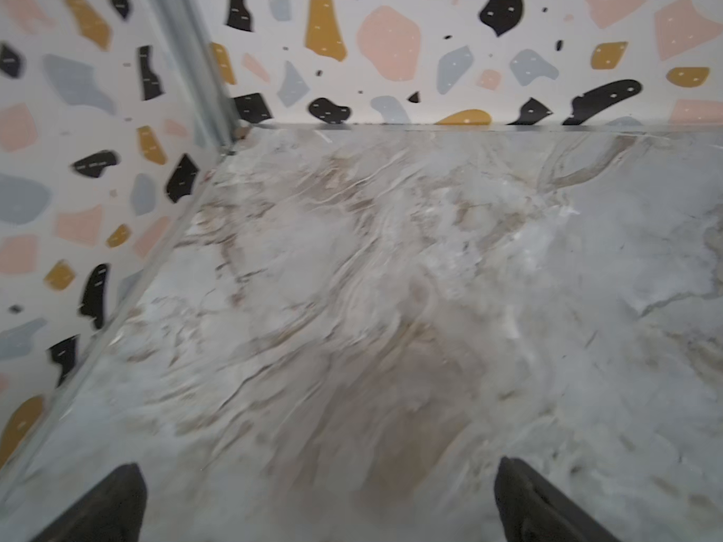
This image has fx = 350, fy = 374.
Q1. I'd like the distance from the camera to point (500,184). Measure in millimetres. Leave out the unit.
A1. 292

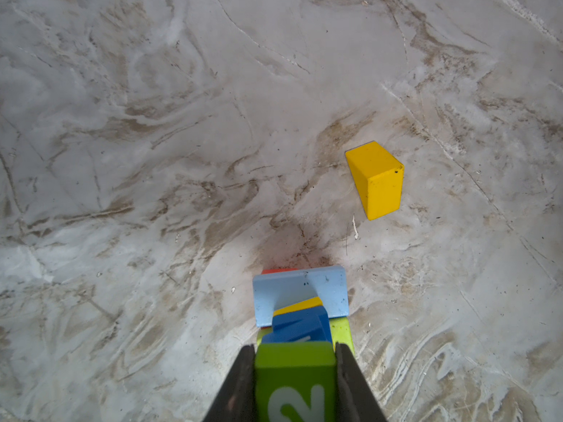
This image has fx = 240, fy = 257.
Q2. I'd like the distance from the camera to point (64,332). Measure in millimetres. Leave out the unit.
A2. 197

